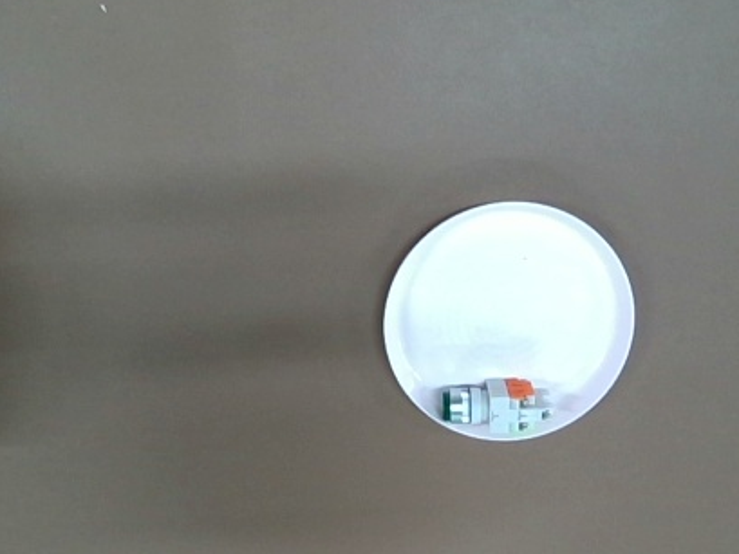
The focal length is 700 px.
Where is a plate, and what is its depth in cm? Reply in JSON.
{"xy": [512, 291], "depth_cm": 52.6}
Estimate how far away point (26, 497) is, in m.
0.583
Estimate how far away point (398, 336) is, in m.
0.530
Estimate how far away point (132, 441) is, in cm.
56.7
